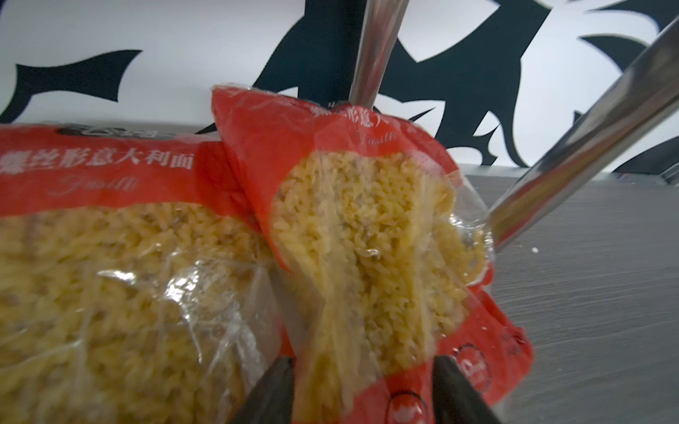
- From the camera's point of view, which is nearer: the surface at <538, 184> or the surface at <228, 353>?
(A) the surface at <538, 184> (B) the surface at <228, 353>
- B
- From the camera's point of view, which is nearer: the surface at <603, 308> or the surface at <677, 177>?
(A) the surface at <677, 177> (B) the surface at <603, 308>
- B
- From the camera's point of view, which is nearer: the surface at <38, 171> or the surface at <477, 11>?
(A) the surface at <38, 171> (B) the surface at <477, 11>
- A
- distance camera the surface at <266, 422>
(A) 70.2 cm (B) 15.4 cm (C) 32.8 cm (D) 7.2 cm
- D
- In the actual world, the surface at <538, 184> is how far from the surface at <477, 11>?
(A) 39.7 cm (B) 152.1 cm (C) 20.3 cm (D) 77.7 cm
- C
